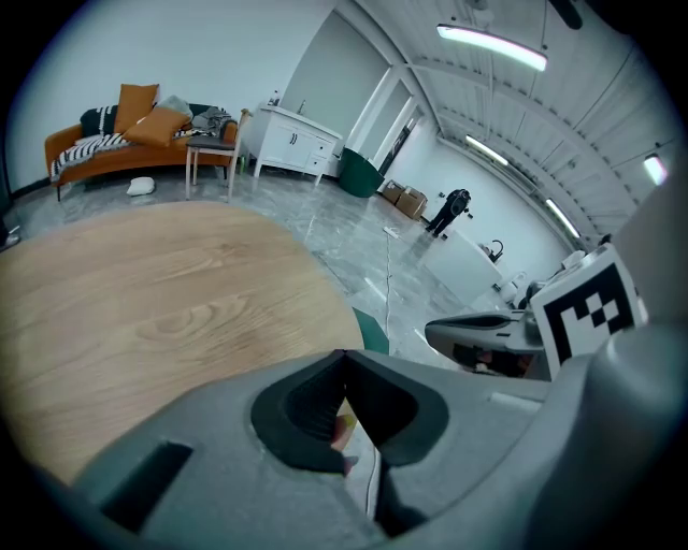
distance from camera to the bin at [375, 334]?
a) 28cm b) 50cm
b
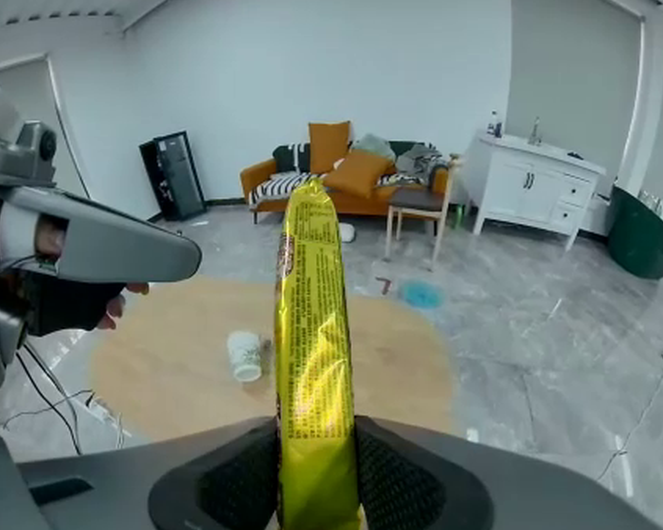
distance from camera to the spot at pixel [134, 166]?
a) 240cm b) 475cm c) 121cm
a
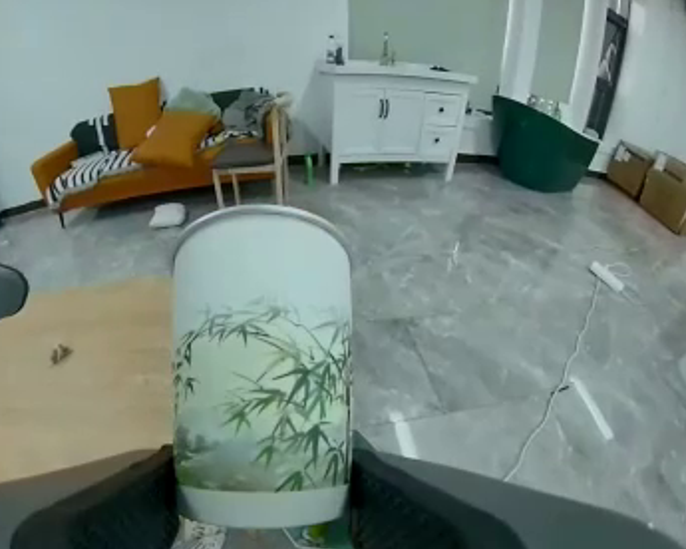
distance from camera to the cup at [263, 351]?
a) 22cm b) 7cm c) 13cm d) 39cm
b
